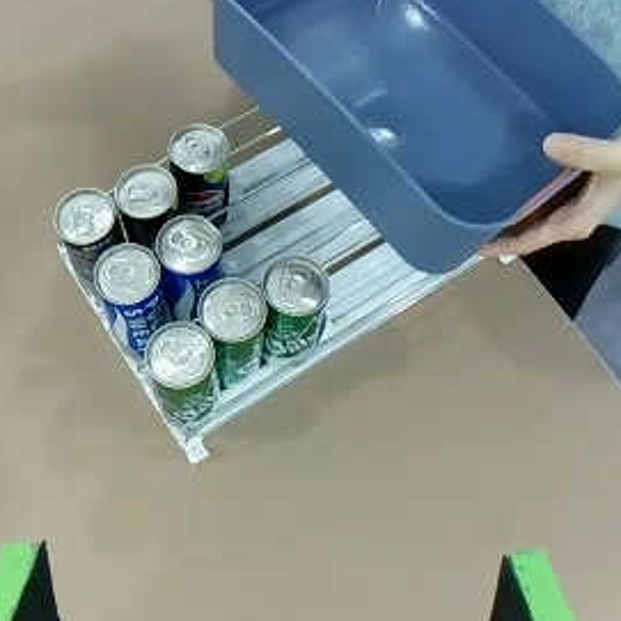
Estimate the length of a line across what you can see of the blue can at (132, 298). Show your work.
Physical size ~ 4.3 cm
Edges: (107, 309), (158, 289)
Size in the image = sqrt((158 - 107)**2 + (309 - 289)**2) = 55 px
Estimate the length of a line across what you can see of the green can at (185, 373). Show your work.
Physical size ~ 4.9 cm
Edges: (149, 376), (215, 371)
Size in the image = sqrt((215 - 149)**2 + (376 - 371)**2) = 66 px
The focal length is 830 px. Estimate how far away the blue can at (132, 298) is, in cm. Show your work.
Depth = focal length * physical size / size in the image = 830 * 4.3 / 55 = 64.9 cm
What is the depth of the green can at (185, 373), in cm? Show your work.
Depth = focal length * physical size / size in the image = 830 * 4.9 / 66 = 61.6 cm
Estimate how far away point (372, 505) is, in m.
0.71
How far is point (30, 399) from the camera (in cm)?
73.9
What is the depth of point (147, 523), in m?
0.70
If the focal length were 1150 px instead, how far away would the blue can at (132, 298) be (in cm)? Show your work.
Depth = focal length * physical size / size in the image = 1150 * 4.3 / 55 = 89.9 cm
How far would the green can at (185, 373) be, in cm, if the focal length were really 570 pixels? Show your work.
Depth = focal length * physical size / size in the image = 570 * 4.9 / 66 = 42.3 cm
